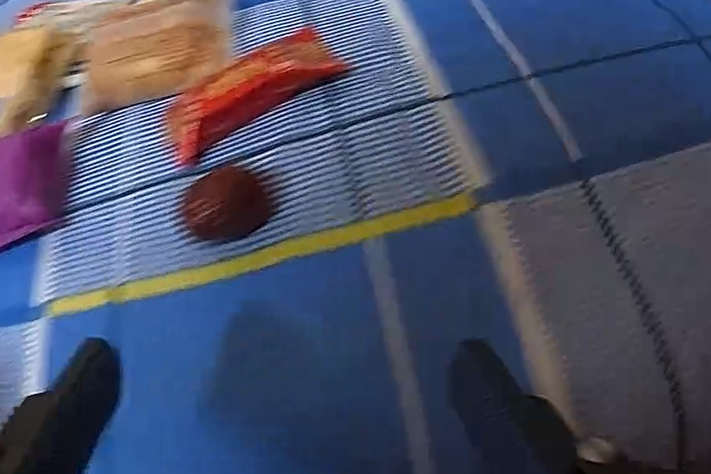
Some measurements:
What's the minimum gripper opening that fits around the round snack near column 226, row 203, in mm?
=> 33 mm
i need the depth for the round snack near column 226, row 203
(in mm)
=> 175 mm
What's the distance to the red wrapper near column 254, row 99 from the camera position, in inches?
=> 8.2 in
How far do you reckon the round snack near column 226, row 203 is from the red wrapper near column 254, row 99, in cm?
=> 5.6 cm
